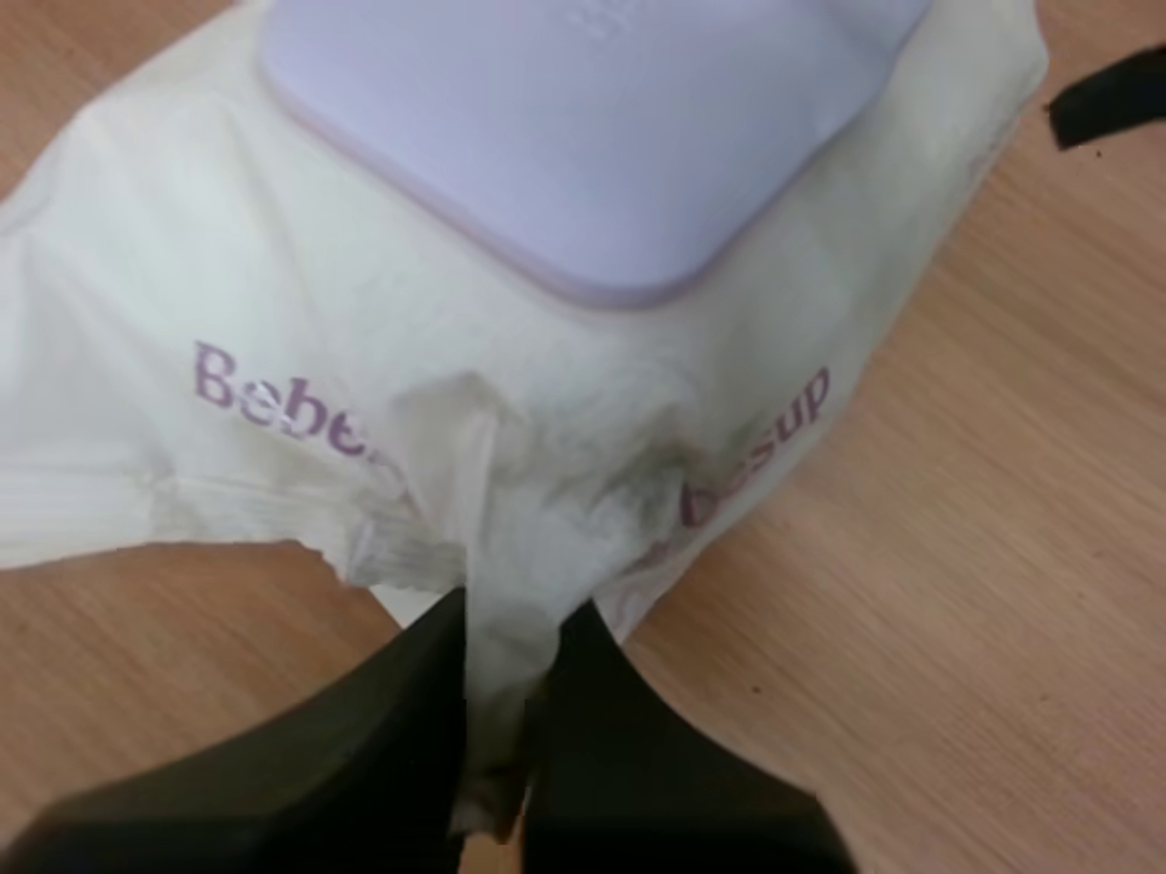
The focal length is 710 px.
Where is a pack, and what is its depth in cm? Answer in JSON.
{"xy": [276, 310], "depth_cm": 9.5}
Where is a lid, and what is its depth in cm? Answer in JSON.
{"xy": [583, 128], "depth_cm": 8.9}
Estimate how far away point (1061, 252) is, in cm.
21.2
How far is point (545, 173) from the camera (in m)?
0.087
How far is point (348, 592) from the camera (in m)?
0.140
